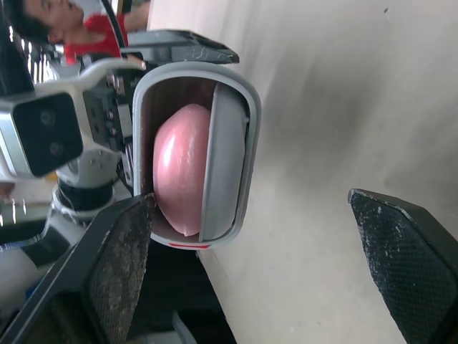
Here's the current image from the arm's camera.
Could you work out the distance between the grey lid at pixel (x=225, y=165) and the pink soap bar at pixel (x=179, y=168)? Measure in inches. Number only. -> 0.6
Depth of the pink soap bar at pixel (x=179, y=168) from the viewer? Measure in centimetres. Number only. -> 8.9
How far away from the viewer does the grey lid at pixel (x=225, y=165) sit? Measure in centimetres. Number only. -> 8.9
